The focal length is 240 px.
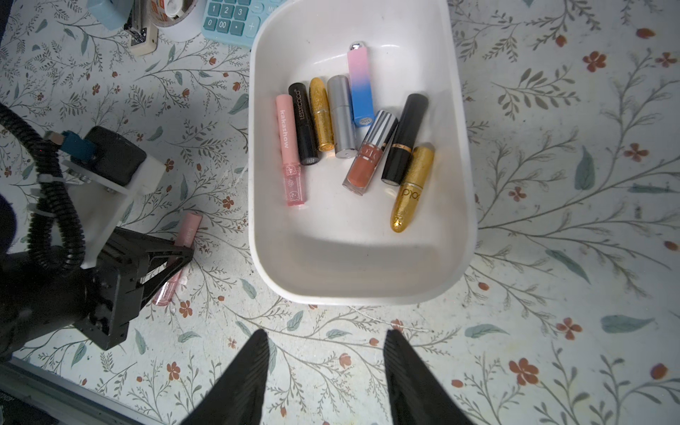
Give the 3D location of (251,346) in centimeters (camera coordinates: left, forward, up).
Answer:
(2.7, 8.4, -4.5)

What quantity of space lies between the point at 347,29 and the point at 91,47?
16.85 inches

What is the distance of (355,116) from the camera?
0.235 meters

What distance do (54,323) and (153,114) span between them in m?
0.262

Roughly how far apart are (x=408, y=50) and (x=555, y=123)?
0.483 feet

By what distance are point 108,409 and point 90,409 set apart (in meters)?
0.030

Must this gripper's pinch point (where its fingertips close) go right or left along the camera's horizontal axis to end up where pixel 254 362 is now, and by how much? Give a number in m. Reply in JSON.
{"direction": "left", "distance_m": 0.025}

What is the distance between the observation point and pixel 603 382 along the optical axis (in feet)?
0.593

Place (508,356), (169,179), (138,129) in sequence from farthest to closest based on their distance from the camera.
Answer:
(138,129) → (169,179) → (508,356)

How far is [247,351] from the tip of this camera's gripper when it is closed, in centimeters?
3.2

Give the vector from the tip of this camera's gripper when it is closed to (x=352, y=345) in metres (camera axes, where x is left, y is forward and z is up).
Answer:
(-0.021, 0.132, -0.071)

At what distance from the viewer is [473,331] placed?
206 mm

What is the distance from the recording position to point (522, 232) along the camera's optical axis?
8.13 inches

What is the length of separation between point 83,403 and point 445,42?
1.741ft

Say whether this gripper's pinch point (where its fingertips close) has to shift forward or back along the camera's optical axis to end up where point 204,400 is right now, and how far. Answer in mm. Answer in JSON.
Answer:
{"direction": "back", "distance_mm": 32}

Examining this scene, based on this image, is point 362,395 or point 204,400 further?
point 362,395

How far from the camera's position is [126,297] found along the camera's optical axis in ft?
0.590

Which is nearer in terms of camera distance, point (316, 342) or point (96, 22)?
point (316, 342)

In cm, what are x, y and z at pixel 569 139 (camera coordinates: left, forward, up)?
(-20.9, 20.7, 5.6)

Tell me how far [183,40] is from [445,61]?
34.1cm

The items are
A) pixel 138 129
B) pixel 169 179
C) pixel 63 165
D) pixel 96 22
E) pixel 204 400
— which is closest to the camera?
pixel 204 400

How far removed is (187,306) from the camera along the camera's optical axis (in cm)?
27.7

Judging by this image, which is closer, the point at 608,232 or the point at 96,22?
the point at 608,232

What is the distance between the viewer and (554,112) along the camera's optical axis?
21.3 cm

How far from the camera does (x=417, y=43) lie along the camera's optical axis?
228mm

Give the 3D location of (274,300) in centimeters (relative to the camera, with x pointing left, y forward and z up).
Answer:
(5.8, 25.2, -9.1)

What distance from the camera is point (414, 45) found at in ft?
0.762
